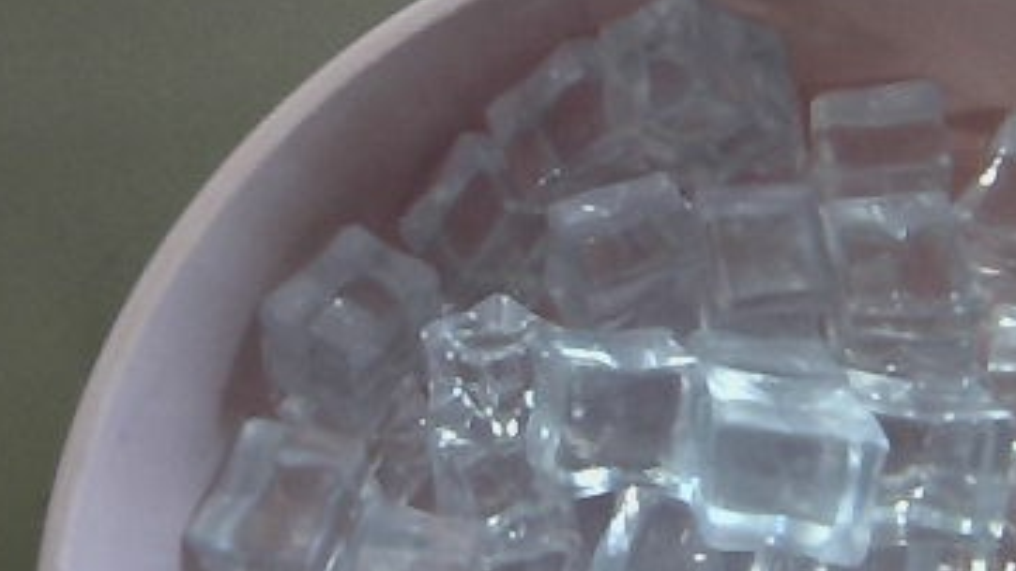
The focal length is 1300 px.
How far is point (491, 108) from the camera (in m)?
0.218
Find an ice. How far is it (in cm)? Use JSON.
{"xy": [268, 527], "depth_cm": 21.1}
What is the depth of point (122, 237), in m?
0.263
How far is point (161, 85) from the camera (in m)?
0.264
